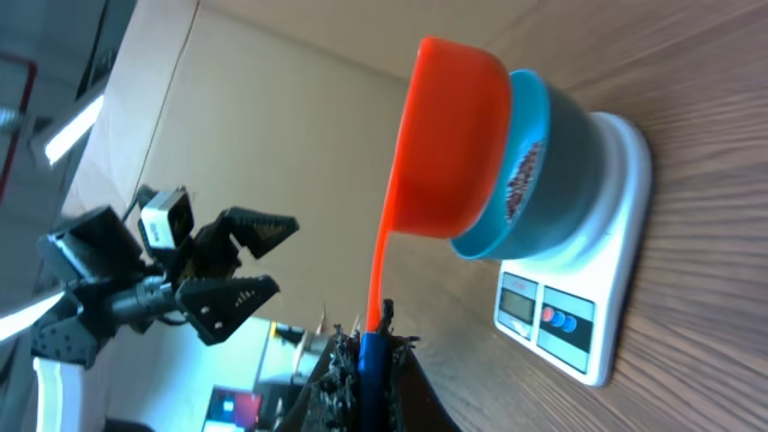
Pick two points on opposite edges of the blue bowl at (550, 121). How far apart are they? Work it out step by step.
True size ≈ 12.8 cm
Edges: (509, 258), (566, 98)
Size in pixels = √((566 − 509)² + (258 − 98)²) = 170 px
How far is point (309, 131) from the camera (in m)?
1.04
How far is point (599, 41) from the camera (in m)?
0.41
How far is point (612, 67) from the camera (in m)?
0.38
